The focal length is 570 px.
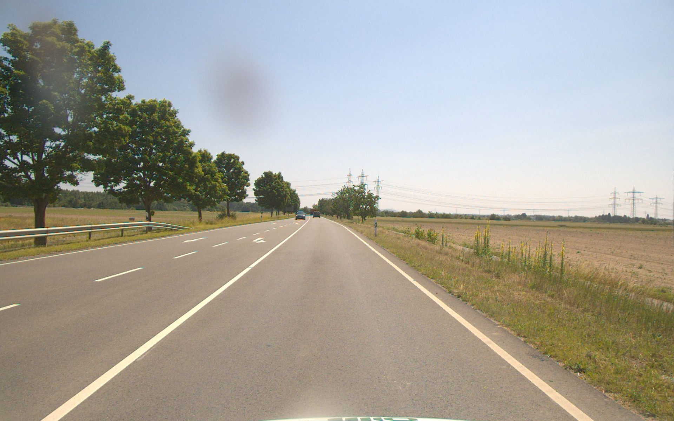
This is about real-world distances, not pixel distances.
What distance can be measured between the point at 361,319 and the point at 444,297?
2.59 meters

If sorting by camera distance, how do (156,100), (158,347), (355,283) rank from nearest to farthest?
(158,347)
(355,283)
(156,100)

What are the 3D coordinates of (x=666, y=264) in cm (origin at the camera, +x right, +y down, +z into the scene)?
(1969, 330, 3445)

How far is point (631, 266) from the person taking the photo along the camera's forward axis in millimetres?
32149

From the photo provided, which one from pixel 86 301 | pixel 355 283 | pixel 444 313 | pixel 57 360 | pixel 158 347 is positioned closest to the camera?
pixel 57 360

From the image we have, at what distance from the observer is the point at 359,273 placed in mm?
13998

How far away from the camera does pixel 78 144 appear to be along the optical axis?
78.0 feet

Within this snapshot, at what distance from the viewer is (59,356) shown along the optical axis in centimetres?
585

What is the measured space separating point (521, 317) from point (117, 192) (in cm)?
3803

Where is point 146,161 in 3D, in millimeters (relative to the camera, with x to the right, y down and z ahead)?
(-13369, -2992, 38654)

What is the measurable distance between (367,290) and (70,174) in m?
22.2

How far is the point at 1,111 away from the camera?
25626 millimetres

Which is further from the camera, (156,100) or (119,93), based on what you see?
(156,100)

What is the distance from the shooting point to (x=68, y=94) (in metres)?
23.9

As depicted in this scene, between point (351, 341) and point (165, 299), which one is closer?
point (351, 341)

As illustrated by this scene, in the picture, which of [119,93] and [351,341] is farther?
[119,93]

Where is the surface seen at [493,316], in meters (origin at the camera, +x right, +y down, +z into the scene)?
(2.22, 1.54, 8.38)

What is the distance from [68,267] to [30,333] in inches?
350

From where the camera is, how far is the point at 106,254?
63.2 ft

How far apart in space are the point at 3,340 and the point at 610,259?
3664 cm

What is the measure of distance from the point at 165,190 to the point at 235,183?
3037 centimetres

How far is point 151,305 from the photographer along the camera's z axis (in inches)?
354

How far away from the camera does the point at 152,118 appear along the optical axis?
39.9 m
